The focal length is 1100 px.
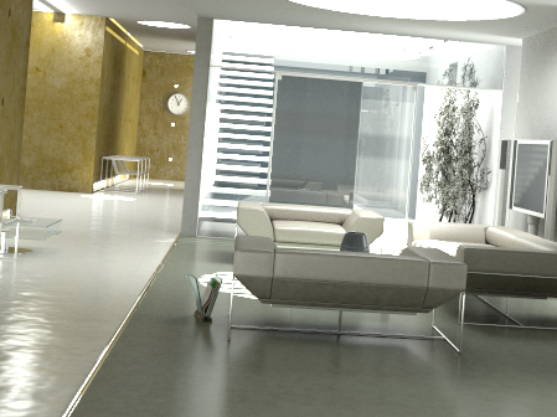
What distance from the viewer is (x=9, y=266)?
9781mm

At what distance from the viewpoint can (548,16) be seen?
10698mm

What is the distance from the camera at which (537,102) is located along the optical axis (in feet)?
39.5

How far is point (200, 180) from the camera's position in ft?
45.0

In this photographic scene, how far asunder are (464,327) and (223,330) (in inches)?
74.6

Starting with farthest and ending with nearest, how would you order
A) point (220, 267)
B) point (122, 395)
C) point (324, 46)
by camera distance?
point (324, 46), point (220, 267), point (122, 395)

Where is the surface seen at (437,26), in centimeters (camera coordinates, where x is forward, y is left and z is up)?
(1241, -182, 208)

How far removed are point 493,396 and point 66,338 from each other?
100 inches

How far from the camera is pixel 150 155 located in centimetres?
2870

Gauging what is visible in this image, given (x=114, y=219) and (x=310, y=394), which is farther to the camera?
(x=114, y=219)

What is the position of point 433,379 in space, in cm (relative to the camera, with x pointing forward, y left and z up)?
(618, -87, -95)

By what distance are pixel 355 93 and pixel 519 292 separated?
5.78m

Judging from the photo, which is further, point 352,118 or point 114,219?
point 114,219

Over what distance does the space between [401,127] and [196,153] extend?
2.57m

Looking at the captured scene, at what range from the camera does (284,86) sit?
44.7 ft

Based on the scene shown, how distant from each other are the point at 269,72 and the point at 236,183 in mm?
1431

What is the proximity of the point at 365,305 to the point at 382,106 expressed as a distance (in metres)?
6.89

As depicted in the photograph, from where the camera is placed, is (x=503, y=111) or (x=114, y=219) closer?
(x=503, y=111)

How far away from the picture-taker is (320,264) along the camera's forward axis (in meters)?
6.91

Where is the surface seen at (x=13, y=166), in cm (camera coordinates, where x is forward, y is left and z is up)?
(1346, 316, 51)

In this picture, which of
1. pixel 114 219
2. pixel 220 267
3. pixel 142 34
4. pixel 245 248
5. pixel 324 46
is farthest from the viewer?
pixel 142 34

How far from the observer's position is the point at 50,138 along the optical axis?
20.7 meters

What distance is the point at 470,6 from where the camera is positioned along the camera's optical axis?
11446 mm
